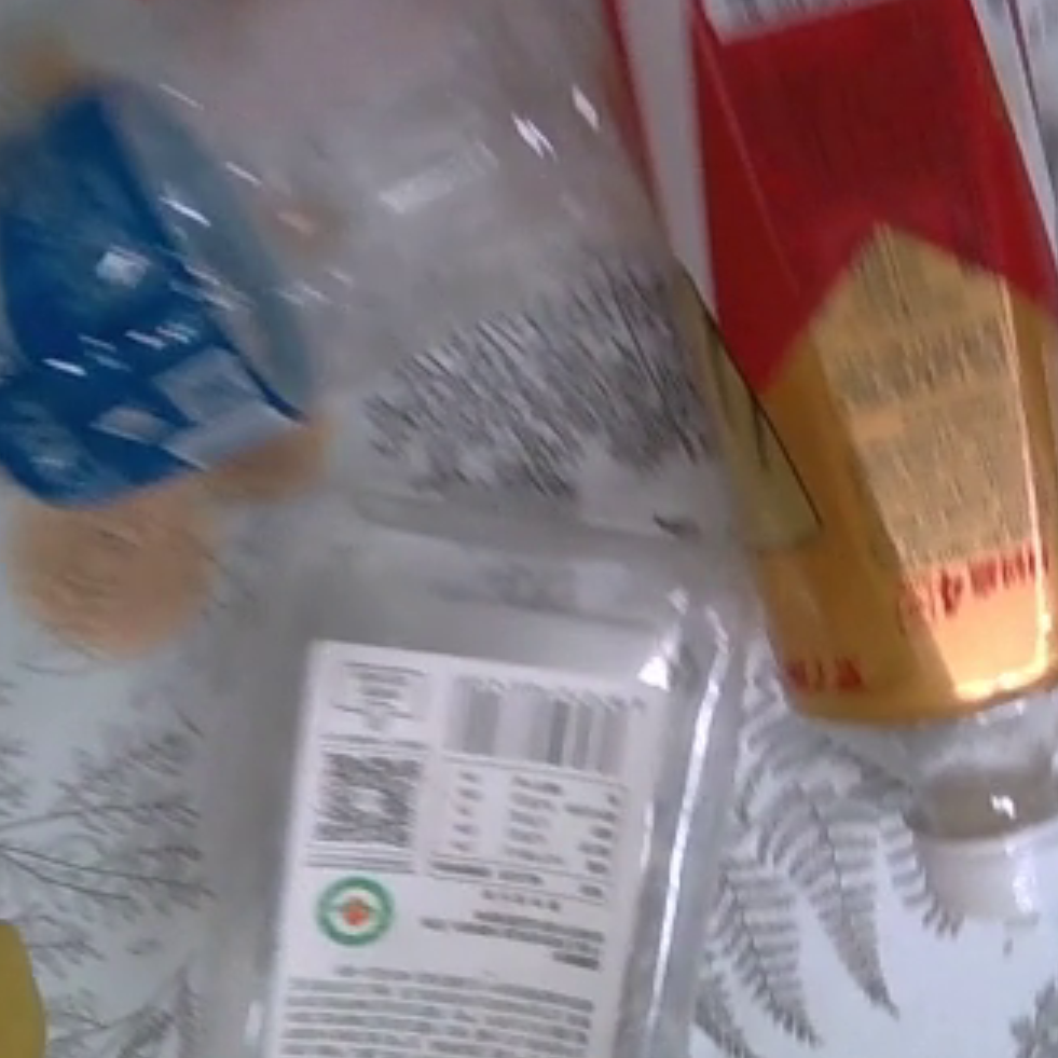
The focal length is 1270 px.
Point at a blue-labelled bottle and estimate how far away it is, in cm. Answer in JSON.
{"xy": [79, 318], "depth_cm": 19.5}
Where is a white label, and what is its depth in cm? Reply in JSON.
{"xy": [467, 949], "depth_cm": 21.8}
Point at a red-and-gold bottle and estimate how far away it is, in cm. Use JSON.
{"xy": [888, 351], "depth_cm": 19.4}
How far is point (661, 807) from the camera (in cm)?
26.7
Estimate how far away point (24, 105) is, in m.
0.251
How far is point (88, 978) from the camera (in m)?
0.269
